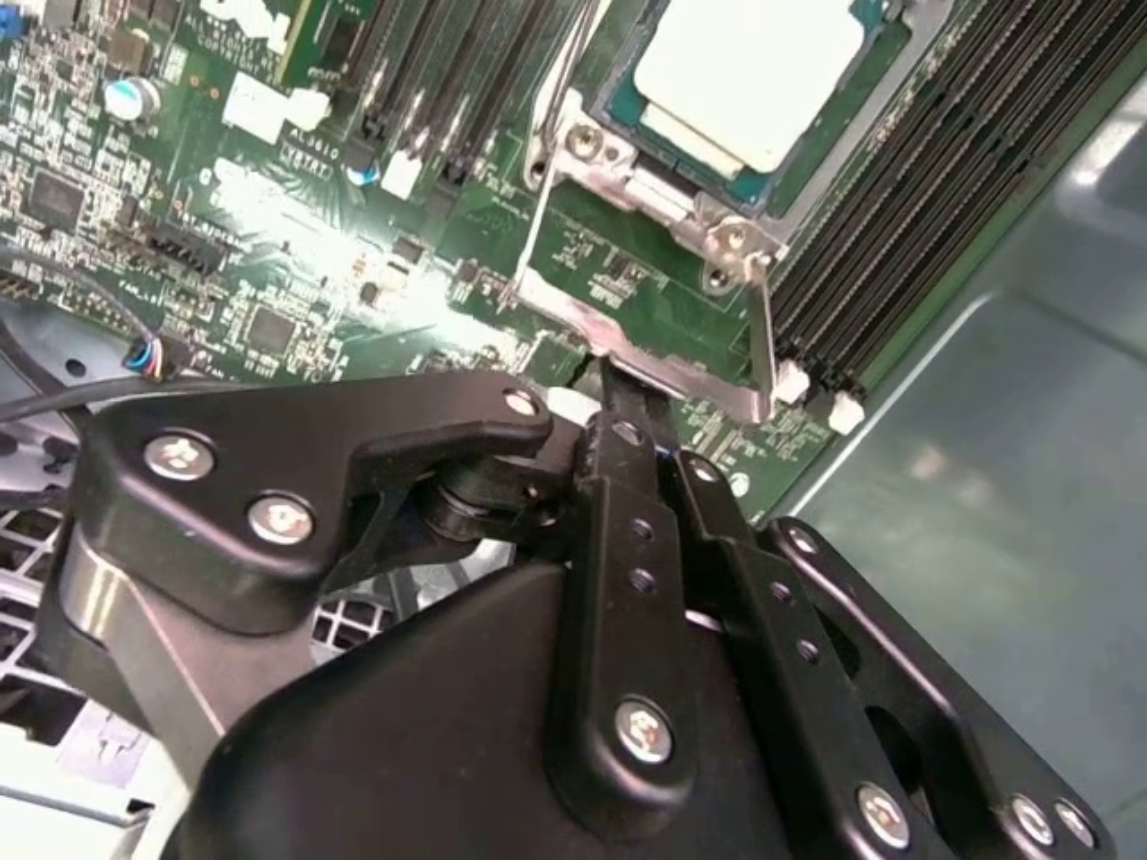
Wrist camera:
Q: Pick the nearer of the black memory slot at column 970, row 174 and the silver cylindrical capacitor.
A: silver cylindrical capacitor
